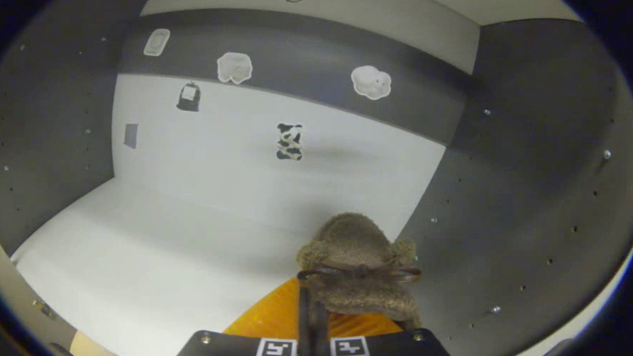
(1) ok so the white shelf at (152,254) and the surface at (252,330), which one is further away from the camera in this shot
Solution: Of the white shelf at (152,254) and the surface at (252,330), the one with the larger depth is the white shelf at (152,254).
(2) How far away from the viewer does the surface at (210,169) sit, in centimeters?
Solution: The depth of the surface at (210,169) is 28.3 cm.
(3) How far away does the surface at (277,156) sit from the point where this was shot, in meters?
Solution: The camera sees the surface at (277,156) at a depth of 0.275 m.
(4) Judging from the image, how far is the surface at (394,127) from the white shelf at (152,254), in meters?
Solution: The white shelf at (152,254) lies at a distance from the surface at (394,127) of about 0.339 m.
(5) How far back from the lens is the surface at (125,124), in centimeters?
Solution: The range from the camera to the surface at (125,124) is 24.8 cm.
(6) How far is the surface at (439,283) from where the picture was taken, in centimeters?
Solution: The surface at (439,283) has a depth from the camera of 18.9 cm.
